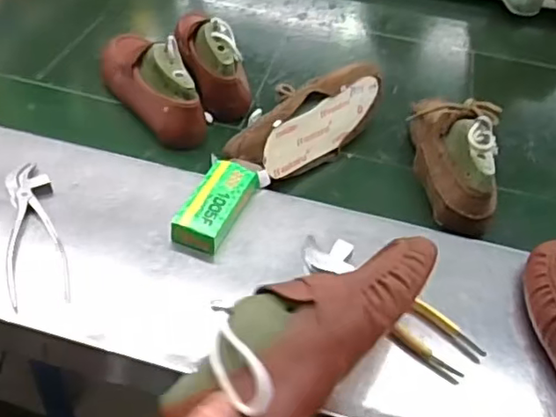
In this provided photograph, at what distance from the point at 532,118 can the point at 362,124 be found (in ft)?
1.01

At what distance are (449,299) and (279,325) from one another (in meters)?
0.26

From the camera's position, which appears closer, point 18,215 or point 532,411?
point 532,411

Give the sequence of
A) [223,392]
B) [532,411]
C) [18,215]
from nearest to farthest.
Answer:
1. [223,392]
2. [532,411]
3. [18,215]

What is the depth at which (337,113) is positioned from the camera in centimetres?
77.8

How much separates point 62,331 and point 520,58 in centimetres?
104.8

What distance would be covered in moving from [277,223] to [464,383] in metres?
0.24

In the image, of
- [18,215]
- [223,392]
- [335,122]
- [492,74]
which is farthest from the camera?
[492,74]

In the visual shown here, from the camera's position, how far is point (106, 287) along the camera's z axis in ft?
1.84

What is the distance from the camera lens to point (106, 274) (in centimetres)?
57.0

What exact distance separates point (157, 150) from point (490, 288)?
43.0 cm

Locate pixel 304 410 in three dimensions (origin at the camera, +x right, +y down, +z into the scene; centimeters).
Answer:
(1.9, 14.2, 41.4)

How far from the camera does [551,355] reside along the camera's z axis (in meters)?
0.54

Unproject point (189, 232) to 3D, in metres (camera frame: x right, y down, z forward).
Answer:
(-0.088, 0.024, 0.588)

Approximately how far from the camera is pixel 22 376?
0.88 meters

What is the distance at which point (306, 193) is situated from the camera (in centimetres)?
74.8

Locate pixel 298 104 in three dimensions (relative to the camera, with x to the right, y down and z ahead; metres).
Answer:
(0.024, -0.124, 0.719)

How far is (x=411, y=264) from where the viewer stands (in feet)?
1.57

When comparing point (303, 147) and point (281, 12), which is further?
point (281, 12)

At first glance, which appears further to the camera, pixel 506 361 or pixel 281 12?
pixel 281 12

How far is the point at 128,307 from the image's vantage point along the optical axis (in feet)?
1.81

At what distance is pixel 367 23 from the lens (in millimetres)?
1082

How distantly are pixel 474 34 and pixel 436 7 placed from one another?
0.407 feet
